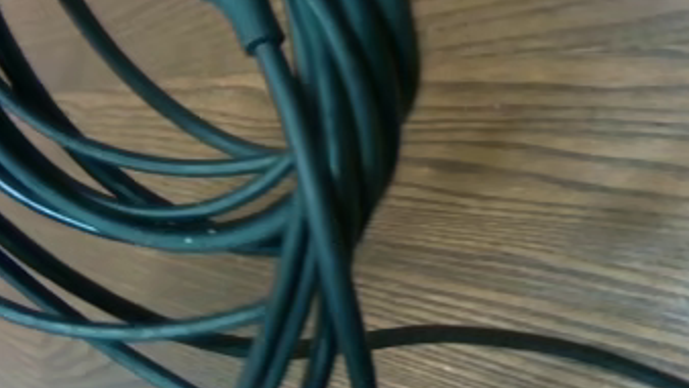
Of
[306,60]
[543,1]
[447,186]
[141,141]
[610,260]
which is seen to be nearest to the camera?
[306,60]

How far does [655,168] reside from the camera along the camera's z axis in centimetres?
20.0

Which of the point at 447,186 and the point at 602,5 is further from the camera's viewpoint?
the point at 447,186

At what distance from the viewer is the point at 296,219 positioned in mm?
98

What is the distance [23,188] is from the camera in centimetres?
12.9

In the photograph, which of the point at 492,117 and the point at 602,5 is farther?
the point at 492,117

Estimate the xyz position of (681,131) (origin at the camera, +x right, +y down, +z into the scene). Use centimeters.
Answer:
(10.3, -1.9, 19.5)

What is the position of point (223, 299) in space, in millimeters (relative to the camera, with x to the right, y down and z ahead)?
(-62, 54, 344)

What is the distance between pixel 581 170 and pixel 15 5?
0.52m

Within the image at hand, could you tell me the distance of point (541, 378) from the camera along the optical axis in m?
0.22

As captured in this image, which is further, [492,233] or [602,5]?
[492,233]

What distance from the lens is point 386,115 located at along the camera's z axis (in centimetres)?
9.6

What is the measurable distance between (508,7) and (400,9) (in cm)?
16.4

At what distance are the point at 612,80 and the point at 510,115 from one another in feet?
0.12

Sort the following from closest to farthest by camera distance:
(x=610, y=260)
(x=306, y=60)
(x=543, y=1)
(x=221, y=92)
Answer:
(x=306, y=60) → (x=610, y=260) → (x=543, y=1) → (x=221, y=92)

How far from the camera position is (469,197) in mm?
246

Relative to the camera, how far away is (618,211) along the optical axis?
0.677ft

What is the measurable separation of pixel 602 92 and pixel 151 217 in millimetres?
154

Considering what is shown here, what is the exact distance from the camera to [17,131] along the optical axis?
12.8cm

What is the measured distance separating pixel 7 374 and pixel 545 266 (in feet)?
1.51

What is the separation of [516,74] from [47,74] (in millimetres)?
400

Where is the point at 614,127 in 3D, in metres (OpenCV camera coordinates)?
(0.088, -0.022, 0.210)

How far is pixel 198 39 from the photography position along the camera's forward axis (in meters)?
0.38
